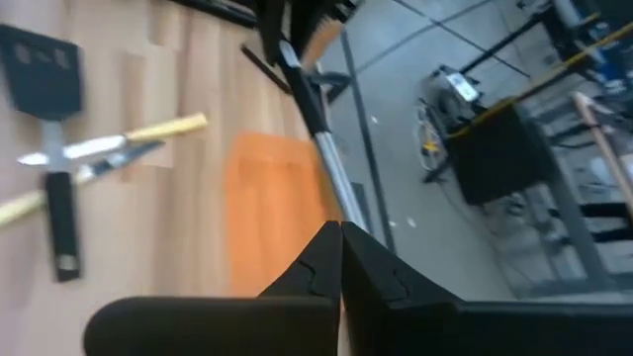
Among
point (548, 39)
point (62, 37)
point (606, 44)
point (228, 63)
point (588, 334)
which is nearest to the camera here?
point (588, 334)

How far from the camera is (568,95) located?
2267 millimetres

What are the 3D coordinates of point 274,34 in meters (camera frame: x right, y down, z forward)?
(-0.032, -0.119, 0.259)

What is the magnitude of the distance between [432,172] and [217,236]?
79.96 inches

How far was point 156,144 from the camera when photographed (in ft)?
1.44

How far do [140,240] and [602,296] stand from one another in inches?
104.78

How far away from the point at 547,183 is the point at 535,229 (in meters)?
0.73

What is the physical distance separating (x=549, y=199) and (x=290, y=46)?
3.01 m

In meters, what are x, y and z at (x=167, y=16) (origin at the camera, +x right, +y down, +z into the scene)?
(-0.240, -0.271, 0.523)

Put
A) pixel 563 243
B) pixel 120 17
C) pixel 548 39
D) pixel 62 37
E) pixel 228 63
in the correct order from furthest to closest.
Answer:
1. pixel 563 243
2. pixel 548 39
3. pixel 228 63
4. pixel 120 17
5. pixel 62 37

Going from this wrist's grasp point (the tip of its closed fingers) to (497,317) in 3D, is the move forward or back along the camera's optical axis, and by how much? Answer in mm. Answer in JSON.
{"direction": "back", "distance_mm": 75}

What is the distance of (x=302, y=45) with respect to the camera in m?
0.28

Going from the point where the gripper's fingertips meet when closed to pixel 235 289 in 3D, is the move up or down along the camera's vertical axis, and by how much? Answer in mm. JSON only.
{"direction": "down", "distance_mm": 126}

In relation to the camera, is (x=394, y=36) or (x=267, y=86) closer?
(x=267, y=86)

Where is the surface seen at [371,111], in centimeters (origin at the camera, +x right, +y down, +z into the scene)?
(39.3, -47.7, 220.2)

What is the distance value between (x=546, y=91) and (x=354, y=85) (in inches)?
56.84

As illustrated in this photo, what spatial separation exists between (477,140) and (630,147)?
0.90m

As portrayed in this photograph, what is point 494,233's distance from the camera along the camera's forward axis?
2488mm

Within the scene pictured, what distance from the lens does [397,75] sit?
101.46 inches

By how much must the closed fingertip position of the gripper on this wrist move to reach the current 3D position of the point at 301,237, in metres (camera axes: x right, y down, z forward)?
(-0.031, 0.072, 0.404)

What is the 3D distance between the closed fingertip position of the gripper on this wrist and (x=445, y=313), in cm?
7.2

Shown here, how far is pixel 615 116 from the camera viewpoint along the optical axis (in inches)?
88.57

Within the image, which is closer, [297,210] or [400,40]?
[297,210]

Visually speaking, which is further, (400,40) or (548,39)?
(400,40)

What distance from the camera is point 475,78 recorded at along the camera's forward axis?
3108 mm

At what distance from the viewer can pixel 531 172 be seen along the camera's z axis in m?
2.05

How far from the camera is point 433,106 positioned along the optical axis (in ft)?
8.78
